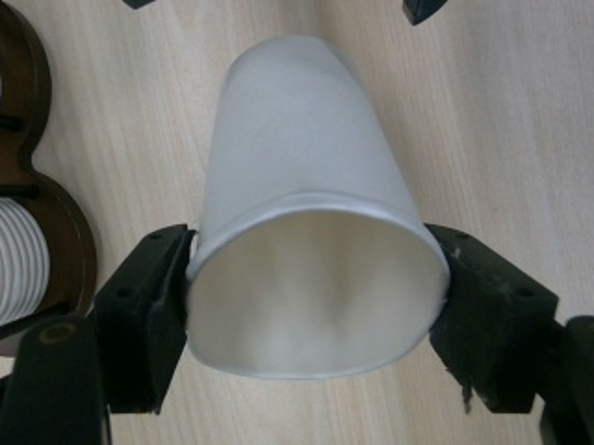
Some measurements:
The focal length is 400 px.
Question: Check whether point x=258, y=167 lies at a greater depth than point x=125, y=203. Yes or no?
Answer: No

Question: Distance between point x=258, y=167 and point x=125, y=203 please
Answer: 0.161 m

Question: What's the camera's distance to point x=262, y=366?
Answer: 0.083 m

Question: distance point x=426, y=76 and point x=262, y=366
Answer: 0.156 m

Question: Estimate how far from the lens point x=93, y=26 is.
Answer: 0.206 m

